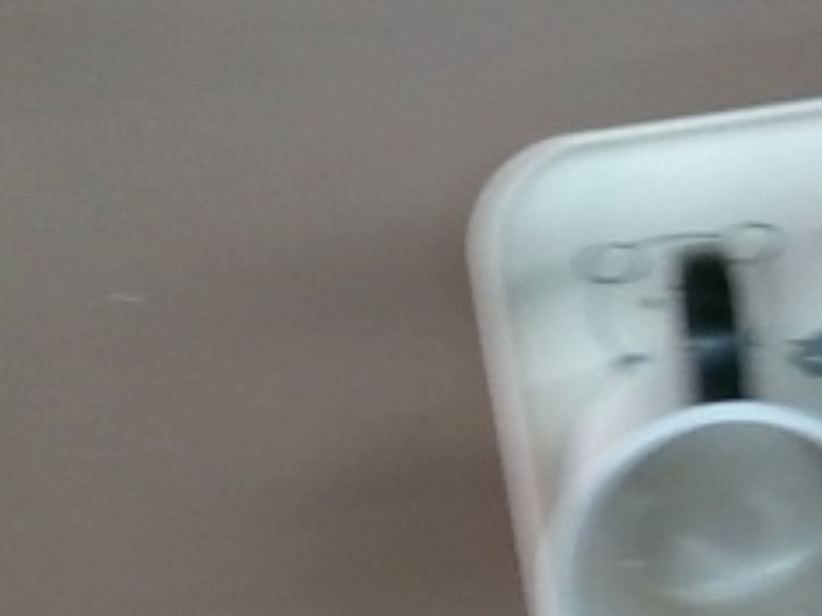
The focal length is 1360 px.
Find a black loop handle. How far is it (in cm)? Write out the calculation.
Location: (711, 306)
Edge pixels: (703, 249), (722, 402)
Apparent span = sqrt((722 - 703)**2 + (402 - 249)**2) = 154 px
Actual span ~ 4.7 cm
Depth = focal length * actual span / apparent span = 1360 * 4.7 / 154 = 41.5 cm
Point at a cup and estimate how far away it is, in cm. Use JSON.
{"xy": [736, 579], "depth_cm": 42.6}
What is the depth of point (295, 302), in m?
0.415
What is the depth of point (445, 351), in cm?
41.8
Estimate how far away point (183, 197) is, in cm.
41.0
